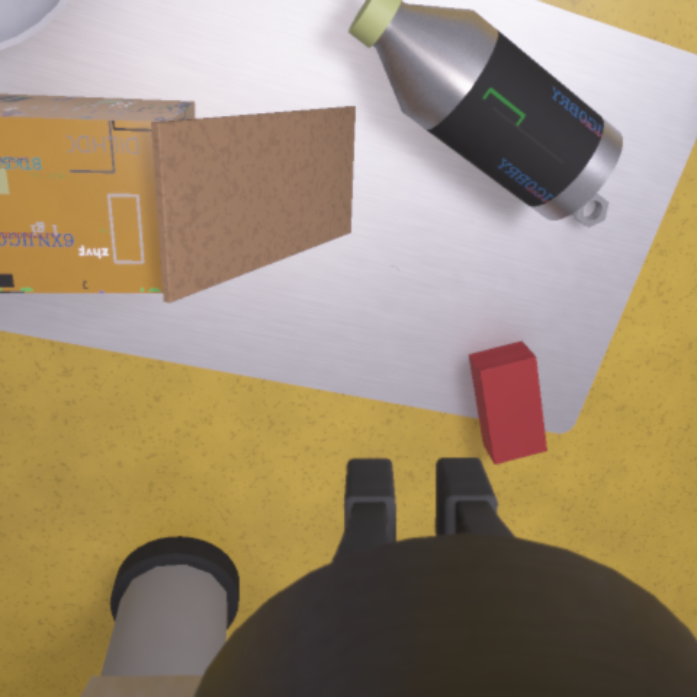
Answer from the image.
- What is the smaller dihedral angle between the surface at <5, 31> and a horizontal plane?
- 58 degrees
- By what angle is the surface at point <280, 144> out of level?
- 54 degrees
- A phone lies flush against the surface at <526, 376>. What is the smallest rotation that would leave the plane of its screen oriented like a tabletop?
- 0 degrees
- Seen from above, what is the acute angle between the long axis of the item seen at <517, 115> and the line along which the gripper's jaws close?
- 35 degrees
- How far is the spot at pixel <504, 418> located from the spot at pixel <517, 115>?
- 20 centimetres
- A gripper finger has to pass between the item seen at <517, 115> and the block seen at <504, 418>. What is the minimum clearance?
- 9 centimetres
